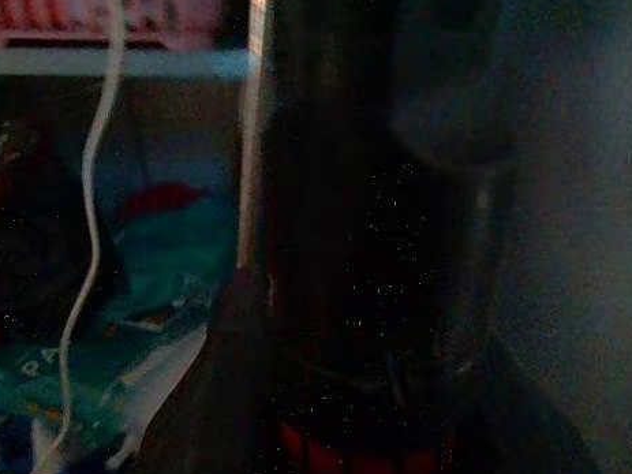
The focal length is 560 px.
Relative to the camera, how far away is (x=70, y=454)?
2.261 ft

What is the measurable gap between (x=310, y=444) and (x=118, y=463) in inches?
23.30

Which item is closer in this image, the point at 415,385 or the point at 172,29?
the point at 415,385

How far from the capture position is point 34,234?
1.973ft

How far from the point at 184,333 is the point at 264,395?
631 mm

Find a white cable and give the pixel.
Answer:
[94,254]

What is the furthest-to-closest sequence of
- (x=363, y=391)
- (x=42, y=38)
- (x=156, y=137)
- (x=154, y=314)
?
(x=156, y=137) > (x=154, y=314) > (x=42, y=38) > (x=363, y=391)

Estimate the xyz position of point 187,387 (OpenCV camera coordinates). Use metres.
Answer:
(-0.015, 0.017, 0.063)

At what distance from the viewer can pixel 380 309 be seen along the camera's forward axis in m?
0.054

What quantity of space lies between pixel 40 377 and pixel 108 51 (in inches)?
14.23

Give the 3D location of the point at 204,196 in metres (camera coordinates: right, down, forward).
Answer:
(-0.183, -0.066, 0.914)

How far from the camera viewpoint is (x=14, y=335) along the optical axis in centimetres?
63.5

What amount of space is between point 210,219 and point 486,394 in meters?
0.733

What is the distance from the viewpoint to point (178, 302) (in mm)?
692

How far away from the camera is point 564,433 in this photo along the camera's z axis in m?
0.060

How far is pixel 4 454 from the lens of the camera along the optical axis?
0.727 metres

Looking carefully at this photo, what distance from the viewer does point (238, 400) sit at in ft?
0.195

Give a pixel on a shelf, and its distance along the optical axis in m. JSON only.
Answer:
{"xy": [53, 60], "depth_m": 0.497}

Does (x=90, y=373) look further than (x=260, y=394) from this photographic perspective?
Yes
